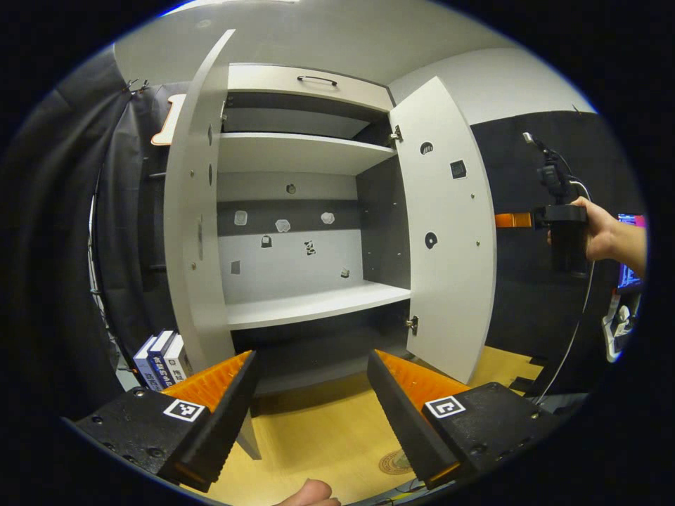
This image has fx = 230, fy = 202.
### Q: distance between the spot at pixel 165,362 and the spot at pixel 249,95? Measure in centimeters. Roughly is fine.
74 centimetres

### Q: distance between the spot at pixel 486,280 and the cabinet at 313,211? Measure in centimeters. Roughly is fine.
55 centimetres

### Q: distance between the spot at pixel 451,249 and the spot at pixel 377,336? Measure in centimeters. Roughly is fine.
42 centimetres

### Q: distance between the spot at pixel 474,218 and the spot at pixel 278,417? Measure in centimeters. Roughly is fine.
71 centimetres

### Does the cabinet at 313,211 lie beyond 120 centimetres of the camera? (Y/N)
N

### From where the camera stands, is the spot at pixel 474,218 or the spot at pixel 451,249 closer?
The spot at pixel 474,218

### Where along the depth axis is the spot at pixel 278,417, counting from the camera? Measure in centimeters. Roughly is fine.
43 centimetres

